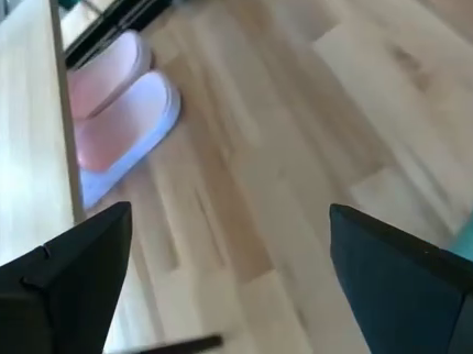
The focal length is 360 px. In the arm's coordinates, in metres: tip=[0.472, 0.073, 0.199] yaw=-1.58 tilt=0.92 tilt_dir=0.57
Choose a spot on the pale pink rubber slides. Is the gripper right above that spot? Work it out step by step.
Pale pink rubber slides: pixel (119, 112)
Going straight down, the gripper lands at: (378, 267)
Offset right in the picture ~ -0.256 m
Offset up in the picture ~ 0.194 m
Picture right, in the arm's axes = (cos(yaw), sin(yaw)) = (cos(-1.58), sin(-1.58)) = (-0.009, -1.000)
Picture up, in the arm's axes = (-sin(yaw), cos(yaw)) = (1.000, -0.009)
Move = offset right * picture right + offset up * picture up = -0.256 * (-0.009, -1.000) + 0.194 * (1.000, -0.009) = (0.196, 0.254) m
Goal = tip + move = (0.472, 0.073) + (0.196, 0.254) = (0.668, 0.327) m
Length of the move = sqrt(0.196**2 + 0.254**2) = 0.321 m
Lined up (within 0.02 m)? 0.321 >= 0.02, so no
